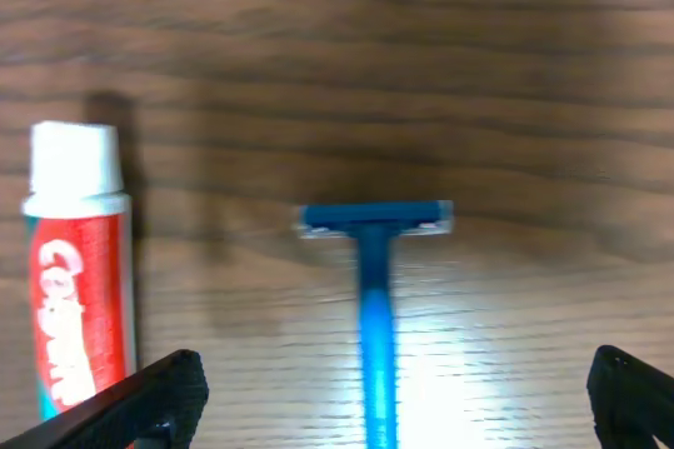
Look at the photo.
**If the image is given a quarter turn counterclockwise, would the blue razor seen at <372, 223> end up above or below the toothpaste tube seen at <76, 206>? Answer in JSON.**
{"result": "above"}

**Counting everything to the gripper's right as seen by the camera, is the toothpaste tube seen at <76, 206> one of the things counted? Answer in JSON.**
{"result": "no"}

